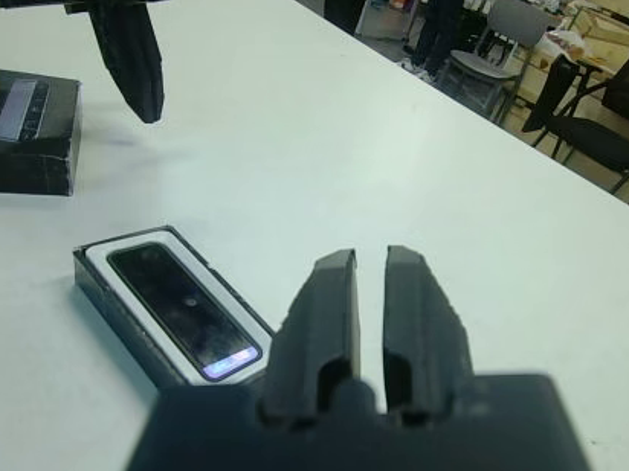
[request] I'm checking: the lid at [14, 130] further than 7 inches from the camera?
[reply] yes
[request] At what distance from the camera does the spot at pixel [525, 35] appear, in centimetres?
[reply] roughly 270.4 centimetres
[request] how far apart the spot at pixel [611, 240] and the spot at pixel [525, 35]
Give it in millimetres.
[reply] roughly 2733 millimetres
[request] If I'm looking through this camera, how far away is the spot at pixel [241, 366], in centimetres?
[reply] roughly 18.9 centimetres
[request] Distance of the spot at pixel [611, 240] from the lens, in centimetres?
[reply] roughly 44.4 centimetres
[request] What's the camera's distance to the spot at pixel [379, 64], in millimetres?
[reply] roughly 735 millimetres
